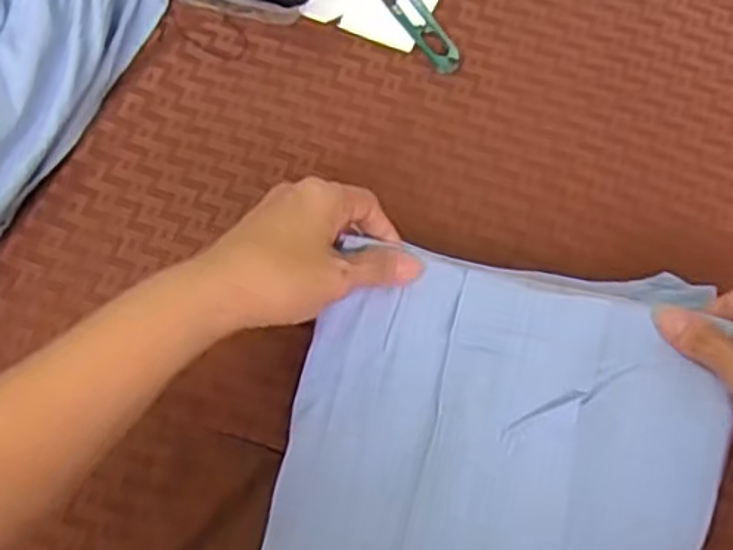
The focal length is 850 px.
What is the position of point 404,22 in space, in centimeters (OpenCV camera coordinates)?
(2.7, -18.0, 60.0)

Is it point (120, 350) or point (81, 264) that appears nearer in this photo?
point (120, 350)

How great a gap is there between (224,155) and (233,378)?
155 mm

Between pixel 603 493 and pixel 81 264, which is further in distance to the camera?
pixel 81 264

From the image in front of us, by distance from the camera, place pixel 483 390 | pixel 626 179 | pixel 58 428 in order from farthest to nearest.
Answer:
pixel 626 179
pixel 483 390
pixel 58 428

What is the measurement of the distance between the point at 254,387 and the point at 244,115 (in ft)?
0.63

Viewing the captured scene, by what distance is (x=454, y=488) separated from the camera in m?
0.41

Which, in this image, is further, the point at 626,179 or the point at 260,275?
the point at 626,179

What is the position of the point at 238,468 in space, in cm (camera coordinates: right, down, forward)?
(-6.8, 10.2, 45.3)

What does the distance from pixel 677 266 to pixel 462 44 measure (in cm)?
21.2

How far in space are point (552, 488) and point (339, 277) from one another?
14.6 centimetres

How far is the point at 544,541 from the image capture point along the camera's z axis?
0.41m

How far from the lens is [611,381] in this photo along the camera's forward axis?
1.466 ft

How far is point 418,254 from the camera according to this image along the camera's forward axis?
1.551 ft

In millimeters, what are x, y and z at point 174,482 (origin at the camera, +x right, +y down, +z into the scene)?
(-101, 110, 452)

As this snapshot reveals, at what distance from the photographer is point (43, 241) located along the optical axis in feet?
1.69

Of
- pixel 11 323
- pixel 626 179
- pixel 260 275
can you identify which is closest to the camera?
pixel 260 275

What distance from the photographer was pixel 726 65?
1.941 ft

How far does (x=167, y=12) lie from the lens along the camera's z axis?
60.5cm

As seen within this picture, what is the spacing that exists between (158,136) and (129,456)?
0.21m

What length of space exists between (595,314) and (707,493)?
10.4 cm

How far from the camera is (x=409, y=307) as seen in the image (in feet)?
1.53

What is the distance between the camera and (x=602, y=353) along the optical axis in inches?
17.90
